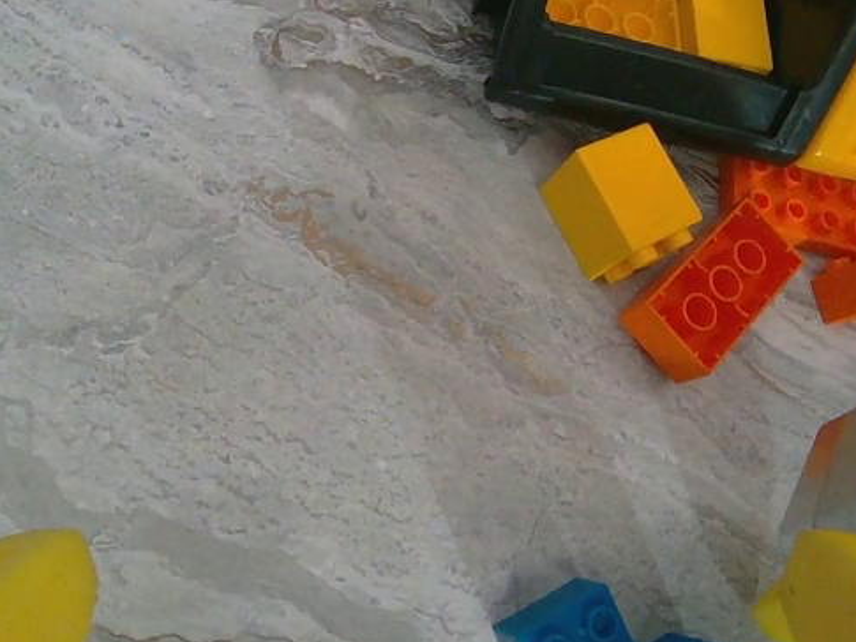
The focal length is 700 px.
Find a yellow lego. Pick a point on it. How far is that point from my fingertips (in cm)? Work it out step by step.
Where the fingertips would meet: at (438, 570), depth ≈ 9.3 cm
Yellow lego: at (618, 201), depth ≈ 22.4 cm
Ahead = object depth − fingertip depth = 22.4 − 9.3 = 13.1 cm
Right of the fingertips ≈ 6.0 cm
Down from the fingertips ≈ -7.0 cm
Total distance = √(ahead² + right² + down²) = √(13.1² + 6.0² + (-7.0)²) = 16.0 cm
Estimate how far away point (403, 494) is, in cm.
21.1
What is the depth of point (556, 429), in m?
0.230
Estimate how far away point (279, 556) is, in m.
0.198
